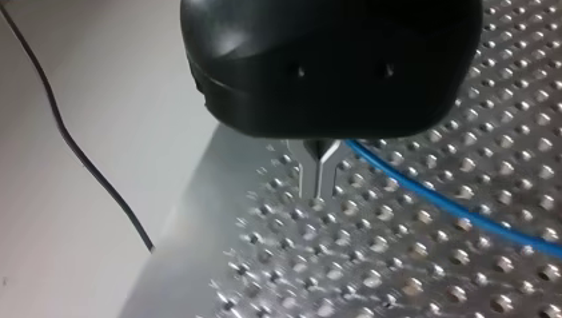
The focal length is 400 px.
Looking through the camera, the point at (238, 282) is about 22 centimeters away.
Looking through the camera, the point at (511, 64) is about 28 centimeters away.
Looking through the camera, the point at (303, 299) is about 21 centimeters away.
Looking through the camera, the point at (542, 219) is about 21 centimeters away.
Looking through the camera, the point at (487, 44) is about 30 centimeters away.
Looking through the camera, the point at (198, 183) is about 28 centimeters away.
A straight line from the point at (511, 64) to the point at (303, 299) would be 21 centimeters long.
